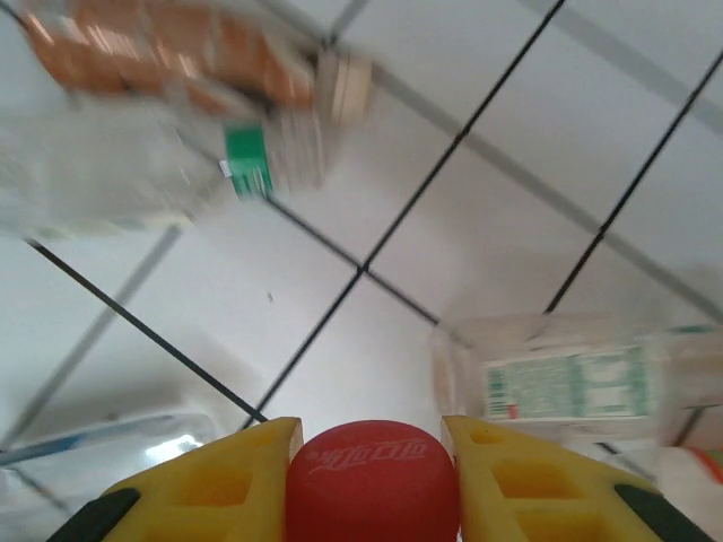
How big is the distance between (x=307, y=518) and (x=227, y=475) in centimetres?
1.4

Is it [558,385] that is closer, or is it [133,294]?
[558,385]

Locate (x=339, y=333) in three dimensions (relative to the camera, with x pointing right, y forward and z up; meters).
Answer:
(-0.012, 0.250, -0.032)

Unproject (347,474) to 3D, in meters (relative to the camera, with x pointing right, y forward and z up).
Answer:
(-0.002, 0.073, -0.033)

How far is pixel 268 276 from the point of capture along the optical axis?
25.3 cm

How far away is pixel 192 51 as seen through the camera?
0.21 meters

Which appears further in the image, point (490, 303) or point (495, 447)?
point (490, 303)

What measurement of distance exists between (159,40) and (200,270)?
4.60 inches

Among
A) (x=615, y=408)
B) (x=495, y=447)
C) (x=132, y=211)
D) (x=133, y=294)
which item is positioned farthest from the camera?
(x=133, y=294)

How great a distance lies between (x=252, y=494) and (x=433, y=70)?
0.26m

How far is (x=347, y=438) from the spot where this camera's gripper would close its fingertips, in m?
0.02

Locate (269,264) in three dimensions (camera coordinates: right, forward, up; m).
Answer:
(-0.052, 0.254, 0.006)

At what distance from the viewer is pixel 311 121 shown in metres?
0.23

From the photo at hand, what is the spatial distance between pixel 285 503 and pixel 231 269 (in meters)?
0.20

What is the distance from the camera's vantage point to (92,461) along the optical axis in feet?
0.79

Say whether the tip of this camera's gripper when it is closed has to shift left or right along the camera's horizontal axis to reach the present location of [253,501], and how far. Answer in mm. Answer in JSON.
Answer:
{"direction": "left", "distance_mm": 17}

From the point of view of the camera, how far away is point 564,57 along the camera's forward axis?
0.27 metres

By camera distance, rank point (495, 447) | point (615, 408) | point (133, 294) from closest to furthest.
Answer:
point (495, 447), point (615, 408), point (133, 294)

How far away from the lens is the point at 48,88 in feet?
0.86

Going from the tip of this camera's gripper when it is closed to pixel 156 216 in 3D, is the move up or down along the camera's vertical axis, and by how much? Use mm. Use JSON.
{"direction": "up", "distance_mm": 63}

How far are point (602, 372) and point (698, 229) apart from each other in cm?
13.4

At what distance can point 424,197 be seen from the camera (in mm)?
259

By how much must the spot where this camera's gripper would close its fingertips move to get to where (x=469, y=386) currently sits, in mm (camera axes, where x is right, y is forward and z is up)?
(45, 101, -14)

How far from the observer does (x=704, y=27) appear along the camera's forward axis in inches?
10.73

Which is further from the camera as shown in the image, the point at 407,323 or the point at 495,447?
the point at 407,323

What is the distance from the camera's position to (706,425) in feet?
0.81

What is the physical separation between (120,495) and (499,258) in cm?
22.9
